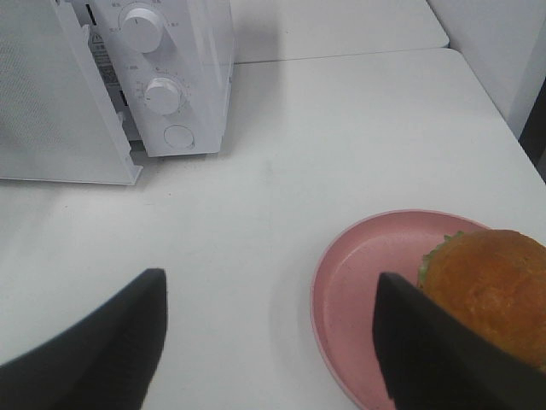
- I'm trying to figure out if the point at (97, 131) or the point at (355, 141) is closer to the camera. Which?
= point at (97, 131)
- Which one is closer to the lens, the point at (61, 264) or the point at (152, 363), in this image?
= point at (152, 363)
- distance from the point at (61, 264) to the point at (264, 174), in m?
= 0.237
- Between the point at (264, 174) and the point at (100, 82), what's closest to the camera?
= point at (100, 82)
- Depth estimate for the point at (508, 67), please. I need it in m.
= 0.540
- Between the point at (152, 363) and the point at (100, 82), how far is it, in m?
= 0.383
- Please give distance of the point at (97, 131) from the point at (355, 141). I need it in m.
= 0.301
